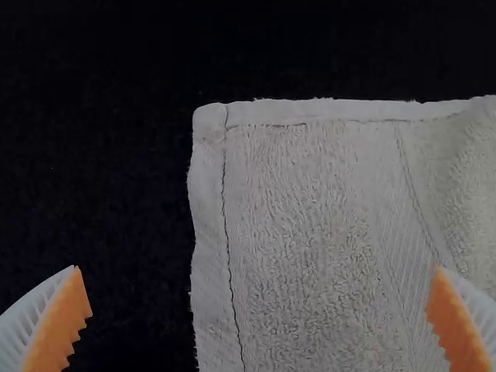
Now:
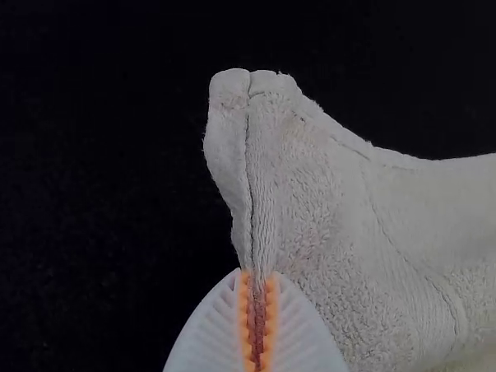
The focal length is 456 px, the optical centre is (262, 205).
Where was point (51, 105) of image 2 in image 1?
[42, 173]
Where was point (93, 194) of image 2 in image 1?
[107, 311]
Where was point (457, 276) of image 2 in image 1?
out of view
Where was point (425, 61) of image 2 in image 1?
out of view
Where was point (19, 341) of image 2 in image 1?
out of view
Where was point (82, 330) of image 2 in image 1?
out of view
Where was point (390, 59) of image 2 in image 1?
[491, 73]
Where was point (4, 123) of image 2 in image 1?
out of view
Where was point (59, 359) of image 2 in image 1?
out of view
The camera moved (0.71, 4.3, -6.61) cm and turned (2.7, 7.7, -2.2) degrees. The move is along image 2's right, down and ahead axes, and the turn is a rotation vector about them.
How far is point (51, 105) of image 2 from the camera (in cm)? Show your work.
Match in image 1: (42, 173)
Lens distortion: too large to triangulate
Depth ~ 20.6 cm
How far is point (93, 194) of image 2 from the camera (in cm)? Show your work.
Match in image 1: (107, 311)
Lens distortion: too large to triangulate
Depth ~ 19.2 cm
